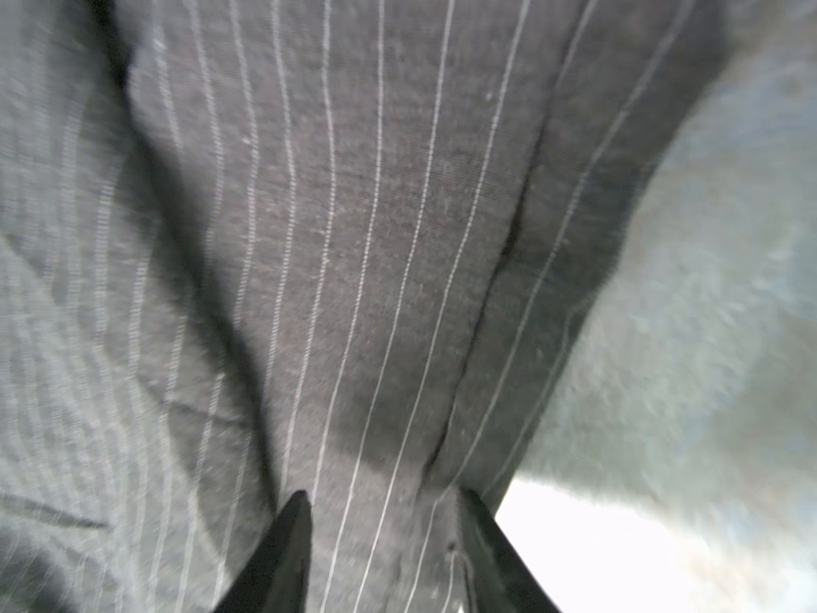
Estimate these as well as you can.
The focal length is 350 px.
Q1. How far vertically does the pinstriped fabric at <271, 218> sit from the gripper's forward line, in the gripper's own frame? Use centimetres.
A1. up 6.6

